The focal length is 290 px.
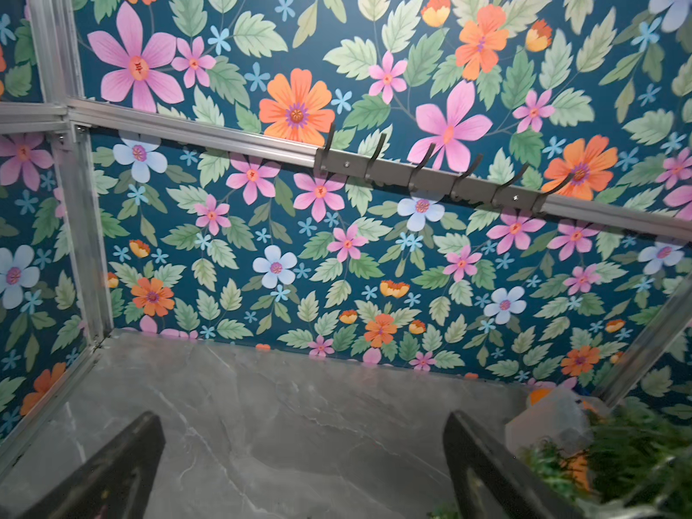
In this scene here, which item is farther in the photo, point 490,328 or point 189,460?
point 490,328

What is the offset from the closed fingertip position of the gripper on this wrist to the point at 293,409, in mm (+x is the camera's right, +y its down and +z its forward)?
(-84, 202, 416)

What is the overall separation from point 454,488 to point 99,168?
62.8cm

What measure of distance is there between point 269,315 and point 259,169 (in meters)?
0.288

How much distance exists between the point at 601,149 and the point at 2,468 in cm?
98.6

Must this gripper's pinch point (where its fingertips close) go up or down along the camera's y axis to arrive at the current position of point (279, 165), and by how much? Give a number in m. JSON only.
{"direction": "up", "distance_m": 0.205}

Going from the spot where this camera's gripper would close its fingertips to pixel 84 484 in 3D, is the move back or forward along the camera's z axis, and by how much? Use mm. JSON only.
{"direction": "back", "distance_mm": 41}

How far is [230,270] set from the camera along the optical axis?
565 mm

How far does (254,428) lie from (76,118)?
0.541 meters

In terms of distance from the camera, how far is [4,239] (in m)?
0.353

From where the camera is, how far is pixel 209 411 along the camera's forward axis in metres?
0.457

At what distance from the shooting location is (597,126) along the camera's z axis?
0.535 m

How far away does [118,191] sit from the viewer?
1.561 feet

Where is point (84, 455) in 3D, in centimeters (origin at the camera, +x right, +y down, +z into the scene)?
(-35.7, 25.1, 34.8)

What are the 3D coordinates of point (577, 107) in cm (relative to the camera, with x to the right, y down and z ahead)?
(36.3, -22.7, 51.7)

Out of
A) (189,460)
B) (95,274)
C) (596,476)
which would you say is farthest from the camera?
(95,274)

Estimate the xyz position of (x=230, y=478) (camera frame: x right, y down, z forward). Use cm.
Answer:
(-16.3, 28.8, 38.7)

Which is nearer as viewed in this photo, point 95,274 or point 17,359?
point 17,359

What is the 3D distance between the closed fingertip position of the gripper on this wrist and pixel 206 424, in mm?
450

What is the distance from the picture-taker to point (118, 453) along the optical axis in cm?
6.2

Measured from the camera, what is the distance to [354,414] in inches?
21.26

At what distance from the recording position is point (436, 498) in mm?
458

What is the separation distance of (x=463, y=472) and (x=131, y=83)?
58.3 centimetres

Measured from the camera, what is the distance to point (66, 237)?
464mm

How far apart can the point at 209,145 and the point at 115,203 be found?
22.1cm

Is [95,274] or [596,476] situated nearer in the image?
[596,476]

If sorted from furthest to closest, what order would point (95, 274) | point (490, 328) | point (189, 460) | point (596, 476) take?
point (490, 328) > point (95, 274) > point (189, 460) > point (596, 476)
